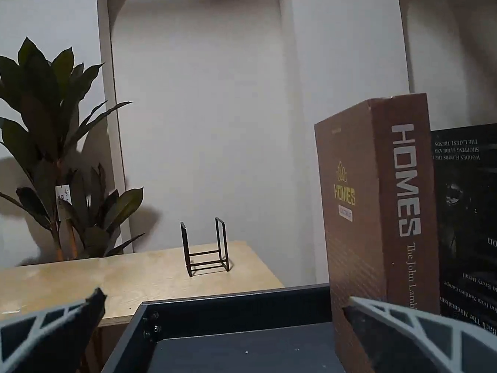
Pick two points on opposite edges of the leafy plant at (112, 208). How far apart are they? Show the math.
Real size ≈ 27.8 cm
Edge pixels: (66, 218), (141, 202)
Apparent size = √((141 − 66)² + (218 − 202)²) = 77 px
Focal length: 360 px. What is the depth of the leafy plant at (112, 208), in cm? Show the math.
Depth = focal length × real size ÷ apparent size = 360 × 27.8 ÷ 77 = 130.0 cm
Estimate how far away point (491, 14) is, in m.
1.72
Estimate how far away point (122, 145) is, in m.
1.61
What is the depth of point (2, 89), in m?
1.13
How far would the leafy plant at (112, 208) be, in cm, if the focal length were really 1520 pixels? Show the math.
Depth = focal length × real size ÷ apparent size = 1520 × 27.8 ÷ 77 = 548.8 cm
